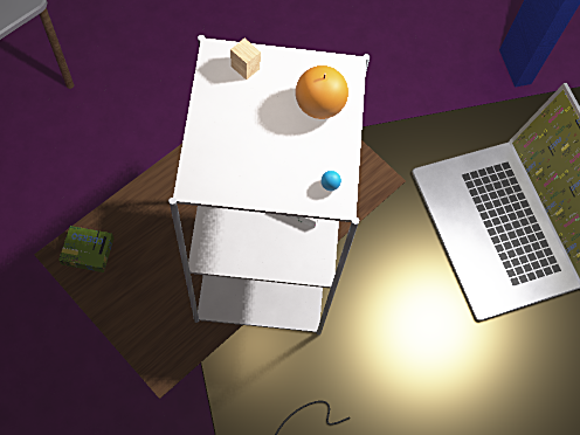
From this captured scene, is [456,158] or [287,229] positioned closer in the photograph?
[287,229]

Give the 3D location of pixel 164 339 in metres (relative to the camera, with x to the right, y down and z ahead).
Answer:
(-0.239, 0.232, 1.475)

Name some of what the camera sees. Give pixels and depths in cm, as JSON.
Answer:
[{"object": "block", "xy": [246, 59], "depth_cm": 104.0}, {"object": "ball", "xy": [331, 180], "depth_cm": 98.9}, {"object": "box", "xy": [87, 249], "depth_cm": 151.1}, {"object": "laptop", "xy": [532, 212], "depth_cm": 161.4}]

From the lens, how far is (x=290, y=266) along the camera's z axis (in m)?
1.254

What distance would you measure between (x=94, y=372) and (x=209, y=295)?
3.370 ft

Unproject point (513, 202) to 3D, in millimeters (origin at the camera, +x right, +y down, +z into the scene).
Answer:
(475, -31, 1622)

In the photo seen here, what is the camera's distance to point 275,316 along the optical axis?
1497 millimetres

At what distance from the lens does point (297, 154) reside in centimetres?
103.1

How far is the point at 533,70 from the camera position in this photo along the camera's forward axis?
110.20 inches

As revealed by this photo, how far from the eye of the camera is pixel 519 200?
1.625 m

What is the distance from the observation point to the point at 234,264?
1.250 metres

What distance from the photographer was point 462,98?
2.852 meters

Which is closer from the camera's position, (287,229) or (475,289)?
(287,229)

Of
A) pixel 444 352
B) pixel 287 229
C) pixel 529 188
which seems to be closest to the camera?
pixel 287 229

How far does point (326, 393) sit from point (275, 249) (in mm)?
349

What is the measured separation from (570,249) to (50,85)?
1.950 meters

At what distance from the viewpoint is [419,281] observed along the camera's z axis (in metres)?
1.552

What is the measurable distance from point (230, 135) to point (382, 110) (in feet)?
6.054
